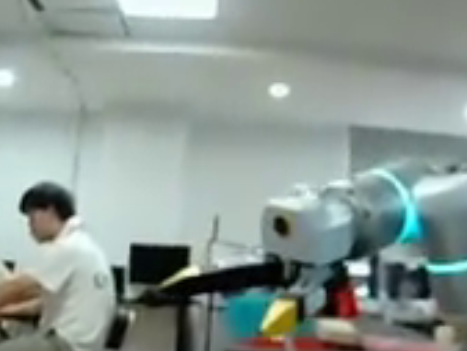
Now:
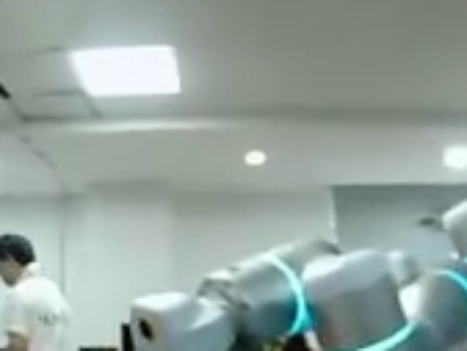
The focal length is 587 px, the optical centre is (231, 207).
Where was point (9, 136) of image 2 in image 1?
[37, 50]
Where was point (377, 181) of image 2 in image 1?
[395, 125]
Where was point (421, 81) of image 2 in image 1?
[452, 33]
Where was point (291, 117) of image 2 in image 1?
[321, 54]
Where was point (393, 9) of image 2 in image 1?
out of view
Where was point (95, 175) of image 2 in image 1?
[117, 95]
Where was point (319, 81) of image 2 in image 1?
[353, 22]
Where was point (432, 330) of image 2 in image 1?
out of view
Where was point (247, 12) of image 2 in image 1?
out of view
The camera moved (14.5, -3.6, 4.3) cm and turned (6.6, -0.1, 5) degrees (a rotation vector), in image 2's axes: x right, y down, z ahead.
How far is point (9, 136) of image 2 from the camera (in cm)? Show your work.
Same point in image 1: (37, 50)
Lens distortion: too large to triangulate
Depth ≈ 401.7 cm
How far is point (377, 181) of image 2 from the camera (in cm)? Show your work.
Same point in image 1: (395, 125)
Lens distortion: too large to triangulate
Depth ≈ 555.1 cm
